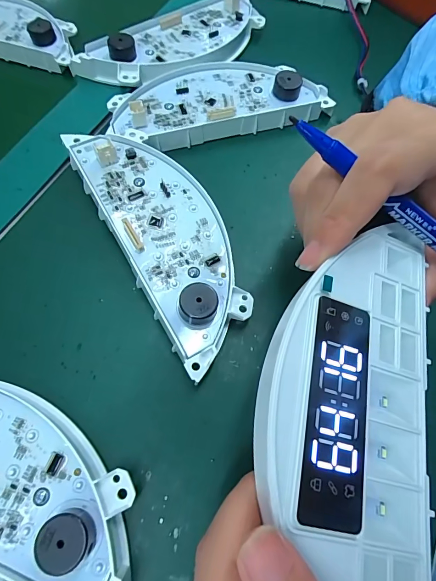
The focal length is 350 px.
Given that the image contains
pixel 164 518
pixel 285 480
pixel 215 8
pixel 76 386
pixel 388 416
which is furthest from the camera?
pixel 215 8

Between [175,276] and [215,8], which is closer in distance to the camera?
[175,276]

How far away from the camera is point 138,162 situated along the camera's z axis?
231 mm

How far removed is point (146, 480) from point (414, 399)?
13.0 cm

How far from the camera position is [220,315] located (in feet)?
0.649

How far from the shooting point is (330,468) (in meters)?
0.110

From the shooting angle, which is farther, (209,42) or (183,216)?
(209,42)

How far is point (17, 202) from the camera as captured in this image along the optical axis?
244mm

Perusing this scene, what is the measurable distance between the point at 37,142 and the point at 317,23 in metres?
0.297

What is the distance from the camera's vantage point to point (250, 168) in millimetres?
263

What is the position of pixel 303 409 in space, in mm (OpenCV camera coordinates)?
(29, 40, 116)

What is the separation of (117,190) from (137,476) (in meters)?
0.165

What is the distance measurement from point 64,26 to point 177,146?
0.596ft

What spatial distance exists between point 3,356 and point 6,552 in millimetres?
95

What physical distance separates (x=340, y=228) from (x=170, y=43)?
0.847 ft

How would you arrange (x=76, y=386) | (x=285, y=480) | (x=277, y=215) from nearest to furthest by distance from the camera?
(x=285, y=480)
(x=76, y=386)
(x=277, y=215)

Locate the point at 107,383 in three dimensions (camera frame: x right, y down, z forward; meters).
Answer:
(-0.061, 0.052, 0.193)

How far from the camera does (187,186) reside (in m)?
0.227

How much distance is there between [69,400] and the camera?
0.188 meters

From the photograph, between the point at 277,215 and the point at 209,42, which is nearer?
the point at 277,215

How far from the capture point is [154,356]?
0.658 ft

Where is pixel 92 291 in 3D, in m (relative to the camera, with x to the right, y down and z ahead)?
(-0.078, 0.000, 0.218)

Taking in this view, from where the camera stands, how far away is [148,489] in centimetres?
17.3
